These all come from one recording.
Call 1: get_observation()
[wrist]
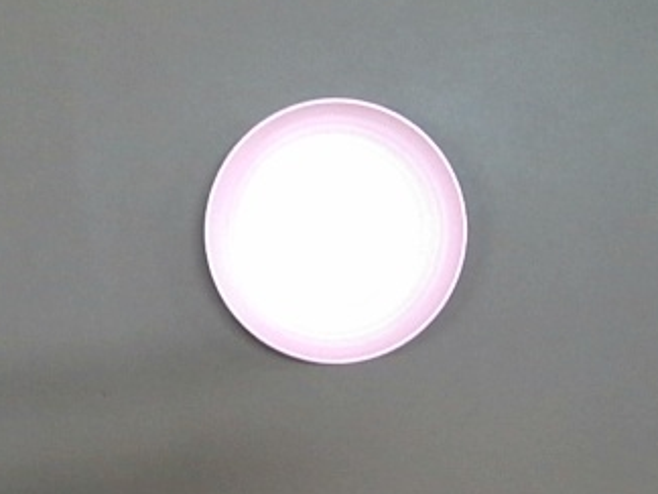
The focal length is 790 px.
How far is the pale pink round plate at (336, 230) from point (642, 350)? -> About 267 millimetres
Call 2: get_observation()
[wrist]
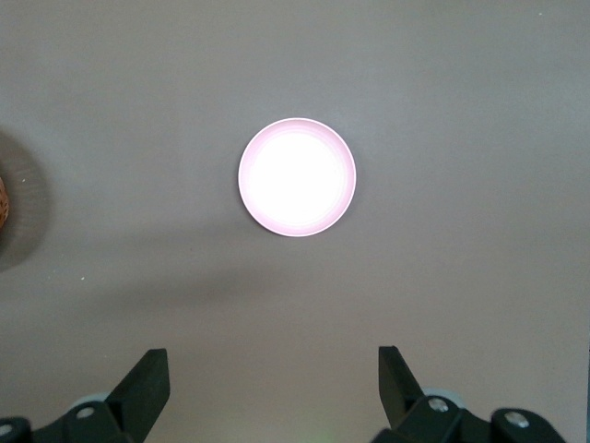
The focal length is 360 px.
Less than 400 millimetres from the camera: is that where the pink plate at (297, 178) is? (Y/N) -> N
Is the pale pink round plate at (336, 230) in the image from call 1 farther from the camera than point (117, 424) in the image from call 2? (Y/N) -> Y
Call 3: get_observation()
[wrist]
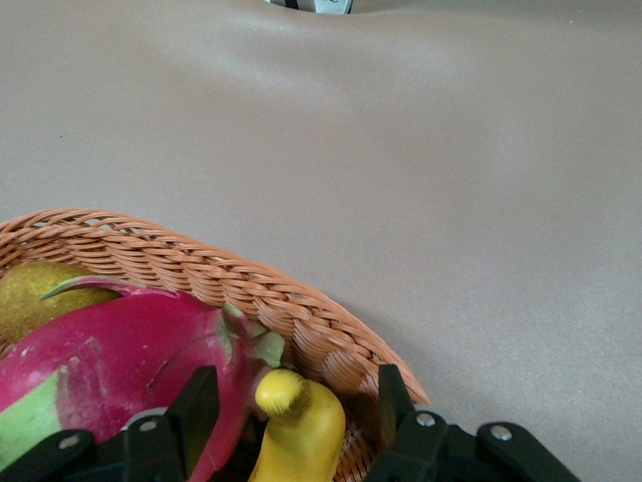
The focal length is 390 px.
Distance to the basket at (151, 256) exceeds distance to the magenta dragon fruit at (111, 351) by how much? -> About 63 millimetres
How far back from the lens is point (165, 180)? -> About 290 millimetres
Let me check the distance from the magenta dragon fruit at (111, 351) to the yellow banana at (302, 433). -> About 83 millimetres
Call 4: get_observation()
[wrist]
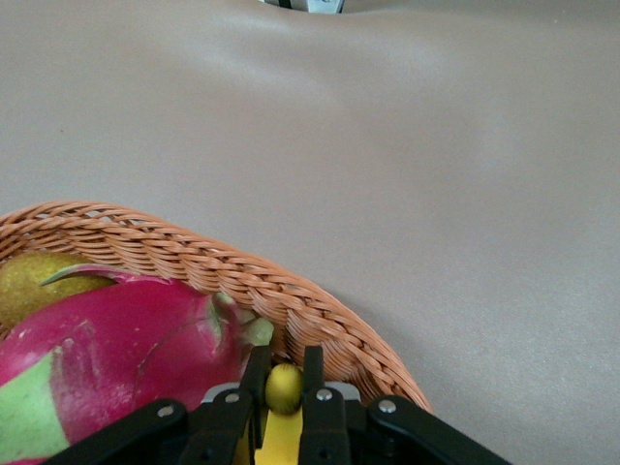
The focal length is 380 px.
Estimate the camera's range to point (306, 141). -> About 279 millimetres
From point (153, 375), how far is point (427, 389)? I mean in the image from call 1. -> About 217 millimetres
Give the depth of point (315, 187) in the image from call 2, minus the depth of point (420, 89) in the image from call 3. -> 331 millimetres
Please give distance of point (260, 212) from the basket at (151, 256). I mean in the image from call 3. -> About 82 millimetres
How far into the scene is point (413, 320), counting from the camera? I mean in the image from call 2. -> About 673 millimetres
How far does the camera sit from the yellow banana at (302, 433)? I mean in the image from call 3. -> About 160 millimetres
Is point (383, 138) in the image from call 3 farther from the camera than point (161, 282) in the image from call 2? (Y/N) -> N
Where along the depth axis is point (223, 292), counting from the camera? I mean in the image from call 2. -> About 632 millimetres
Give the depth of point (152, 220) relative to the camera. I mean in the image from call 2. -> About 603 millimetres
